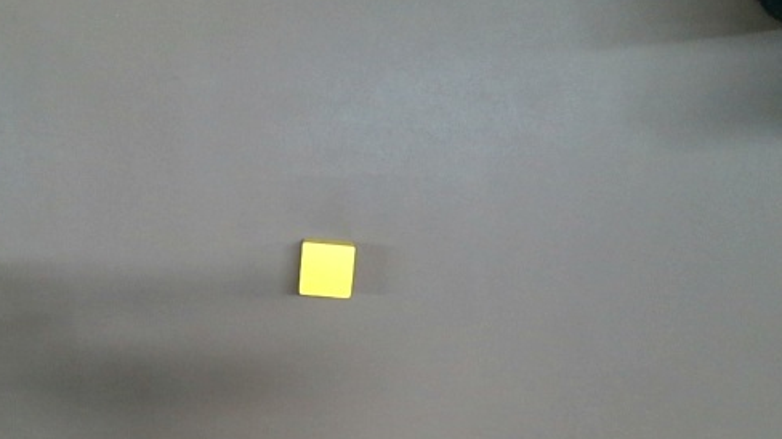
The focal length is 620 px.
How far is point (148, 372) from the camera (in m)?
0.653
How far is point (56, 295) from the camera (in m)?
0.639
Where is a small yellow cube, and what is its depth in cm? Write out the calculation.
Location: (329, 260)
Endpoints: (325, 297), (329, 243)
Size in the image = √((329 − 325)² + (297 − 243)²) = 54 px
True size ≈ 5.1 cm
Depth = focal length × true size ÷ size in the image = 620 × 5.1 ÷ 54 = 58.6 cm
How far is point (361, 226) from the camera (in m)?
0.618
